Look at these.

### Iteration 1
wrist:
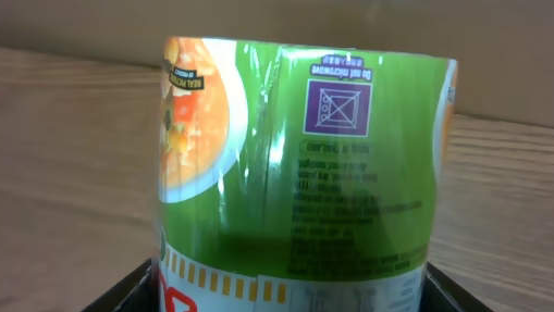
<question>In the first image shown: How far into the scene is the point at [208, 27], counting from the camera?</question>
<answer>The depth is 32.5 centimetres.</answer>
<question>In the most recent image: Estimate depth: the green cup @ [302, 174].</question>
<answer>I'd estimate 6.4 centimetres.</answer>

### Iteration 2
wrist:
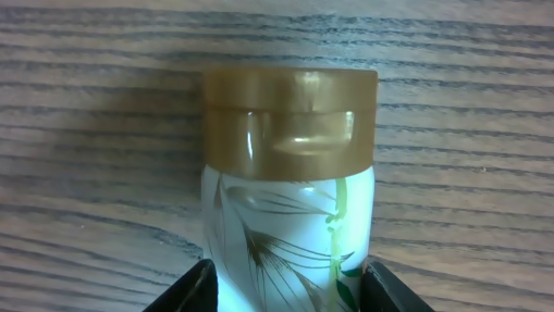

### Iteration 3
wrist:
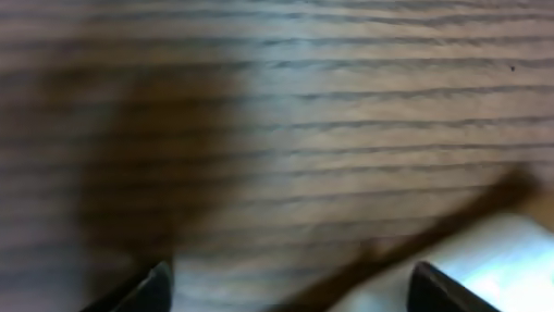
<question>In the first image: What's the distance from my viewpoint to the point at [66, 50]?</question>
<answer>41.3 centimetres or so.</answer>
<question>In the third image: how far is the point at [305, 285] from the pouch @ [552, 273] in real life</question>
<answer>Roughly 7.8 centimetres in a straight line.</answer>
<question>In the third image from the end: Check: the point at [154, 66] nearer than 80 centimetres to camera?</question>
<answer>Yes.</answer>
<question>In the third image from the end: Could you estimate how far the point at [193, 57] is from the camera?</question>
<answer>I'd say 6.8 centimetres.</answer>
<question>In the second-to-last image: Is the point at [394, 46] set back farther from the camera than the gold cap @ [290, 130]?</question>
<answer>Yes.</answer>
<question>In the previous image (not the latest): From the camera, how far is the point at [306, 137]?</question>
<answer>Somewhere near 9.1 centimetres.</answer>
